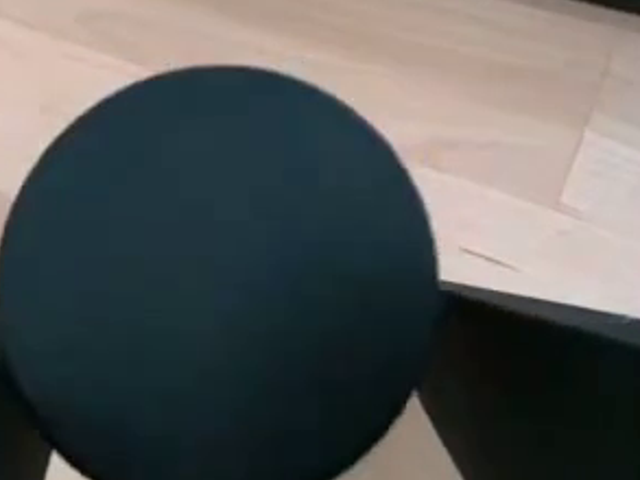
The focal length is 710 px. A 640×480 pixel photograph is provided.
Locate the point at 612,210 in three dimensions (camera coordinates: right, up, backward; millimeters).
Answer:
(62, 7, -169)

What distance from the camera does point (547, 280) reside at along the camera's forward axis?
0.546 ft

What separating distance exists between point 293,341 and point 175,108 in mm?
28

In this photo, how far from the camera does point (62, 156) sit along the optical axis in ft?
0.24

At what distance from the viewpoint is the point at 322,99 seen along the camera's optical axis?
7.7 centimetres

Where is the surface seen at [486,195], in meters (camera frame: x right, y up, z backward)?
(0.036, 0.011, -0.171)

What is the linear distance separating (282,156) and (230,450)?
0.03 m

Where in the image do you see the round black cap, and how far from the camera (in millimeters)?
(212,315), 71 millimeters

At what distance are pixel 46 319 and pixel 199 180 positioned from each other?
0.070 feet

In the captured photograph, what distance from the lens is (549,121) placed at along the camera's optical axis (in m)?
0.17

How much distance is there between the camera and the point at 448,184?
17.2 centimetres

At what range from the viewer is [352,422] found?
0.239ft

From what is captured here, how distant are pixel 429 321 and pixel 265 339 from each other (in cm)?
1.7

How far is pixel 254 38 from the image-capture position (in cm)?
18.3

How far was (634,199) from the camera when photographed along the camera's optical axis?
0.554ft

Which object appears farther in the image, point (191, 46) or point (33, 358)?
point (191, 46)

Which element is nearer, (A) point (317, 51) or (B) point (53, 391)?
(B) point (53, 391)
